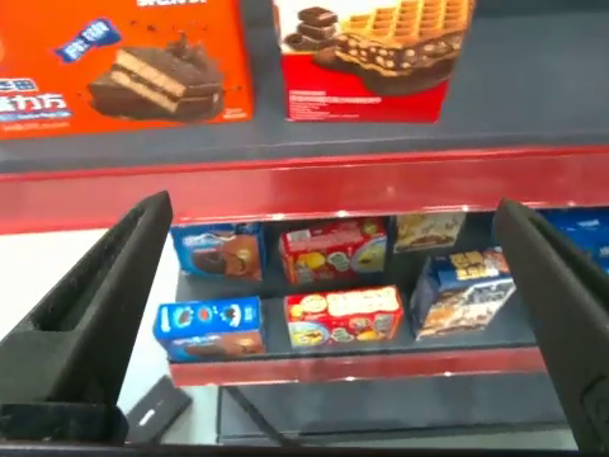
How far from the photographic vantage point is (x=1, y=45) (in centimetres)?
21.7

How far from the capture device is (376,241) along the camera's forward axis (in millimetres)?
592

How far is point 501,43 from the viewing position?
0.311m

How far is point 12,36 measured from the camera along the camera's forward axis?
0.214m

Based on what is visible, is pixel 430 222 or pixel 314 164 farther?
pixel 430 222

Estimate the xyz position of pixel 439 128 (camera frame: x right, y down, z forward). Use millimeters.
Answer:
(84, -62, 258)

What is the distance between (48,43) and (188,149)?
8.9 centimetres

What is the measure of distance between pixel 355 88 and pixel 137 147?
13.8cm

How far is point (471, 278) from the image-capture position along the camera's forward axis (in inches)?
18.92

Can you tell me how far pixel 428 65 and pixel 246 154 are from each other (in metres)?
0.116

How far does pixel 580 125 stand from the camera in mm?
258

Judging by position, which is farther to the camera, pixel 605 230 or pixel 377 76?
pixel 605 230

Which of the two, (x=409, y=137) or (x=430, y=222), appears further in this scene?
(x=430, y=222)

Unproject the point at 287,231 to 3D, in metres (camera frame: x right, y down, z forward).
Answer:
(-0.025, 0.004, 0.613)

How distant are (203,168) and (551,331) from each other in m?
0.205

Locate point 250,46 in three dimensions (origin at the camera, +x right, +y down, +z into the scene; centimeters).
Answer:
(-4.0, -13.6, 31.1)

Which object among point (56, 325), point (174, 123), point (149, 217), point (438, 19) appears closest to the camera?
point (56, 325)

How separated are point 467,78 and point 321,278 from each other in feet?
1.310

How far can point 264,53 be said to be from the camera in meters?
0.305

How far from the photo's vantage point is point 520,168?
25.9 cm

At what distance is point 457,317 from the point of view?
55.1cm

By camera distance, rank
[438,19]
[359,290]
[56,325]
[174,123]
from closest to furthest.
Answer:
[56,325] → [438,19] → [174,123] → [359,290]

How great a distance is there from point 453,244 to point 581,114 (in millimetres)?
424
